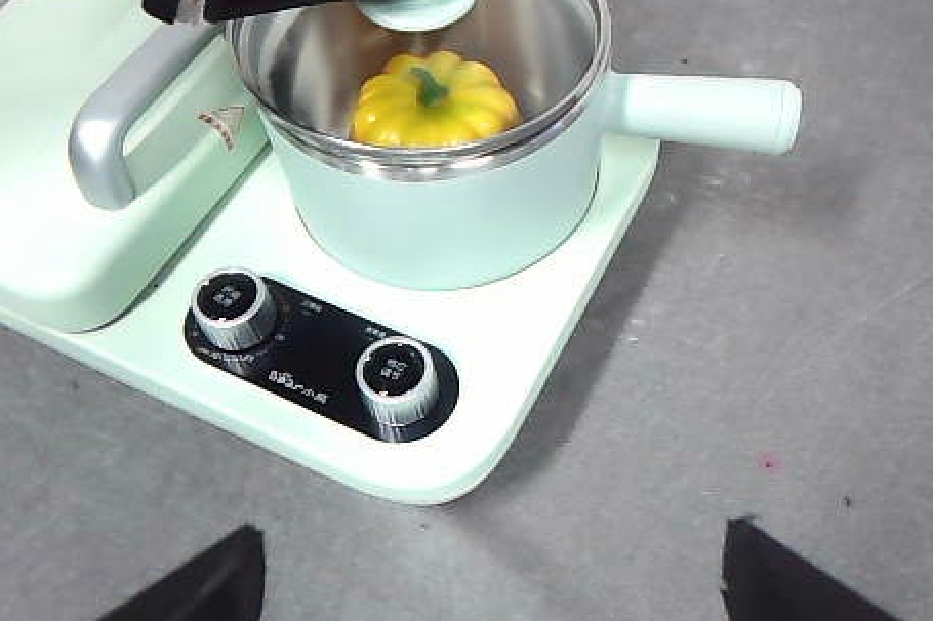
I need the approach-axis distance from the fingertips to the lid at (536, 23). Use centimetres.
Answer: about 34.2 cm
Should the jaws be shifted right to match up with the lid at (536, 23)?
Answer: yes
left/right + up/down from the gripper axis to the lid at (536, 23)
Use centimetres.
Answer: right 2.1 cm and up 5.1 cm
